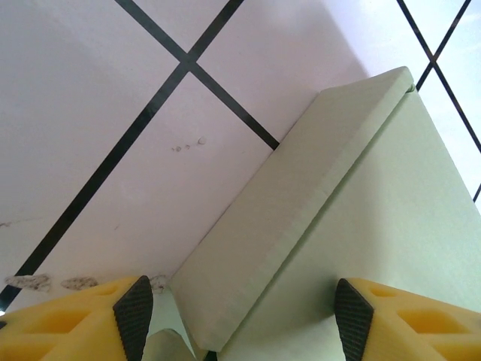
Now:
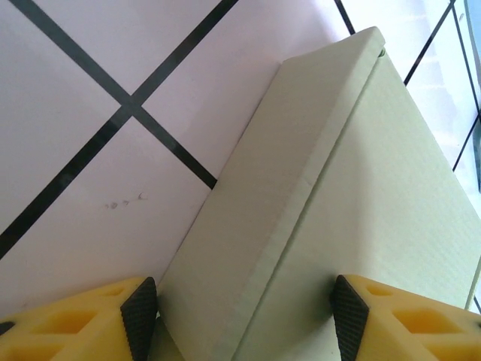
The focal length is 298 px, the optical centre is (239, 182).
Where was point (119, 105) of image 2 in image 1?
[178, 62]
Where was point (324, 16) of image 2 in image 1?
out of view
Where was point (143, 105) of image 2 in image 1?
[197, 61]
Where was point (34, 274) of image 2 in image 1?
[119, 205]
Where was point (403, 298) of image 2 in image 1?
on the gripper
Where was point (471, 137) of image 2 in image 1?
out of view
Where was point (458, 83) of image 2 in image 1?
out of view
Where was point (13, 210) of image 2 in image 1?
[102, 151]
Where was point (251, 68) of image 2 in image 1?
[291, 23]
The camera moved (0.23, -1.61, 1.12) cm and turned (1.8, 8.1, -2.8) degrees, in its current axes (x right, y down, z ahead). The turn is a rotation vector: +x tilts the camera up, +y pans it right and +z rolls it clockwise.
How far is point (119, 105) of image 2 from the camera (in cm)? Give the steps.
Match in image 1: (178, 62)
Lens distortion: small
Without the rotation = (178, 62) rotated by (-1.8, -8.1, 2.8) degrees = (140, 64)
Shift in y = 64 - 105 = -41 px
Pixels from centre = 64 - 182 = -118 px
Depth = (focal length * move down - pixels from centre * move ahead) / shift = (298 * (-1.61) - (-118) * 1.12) / (-41) = (-479.78 - (-132.16)) / (-41) = -347.62 / (-41) = 8.5 cm
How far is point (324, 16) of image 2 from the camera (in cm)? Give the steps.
Match in image 1: out of view, so can't triangulate
Estimated depth ≈ 12.8 cm
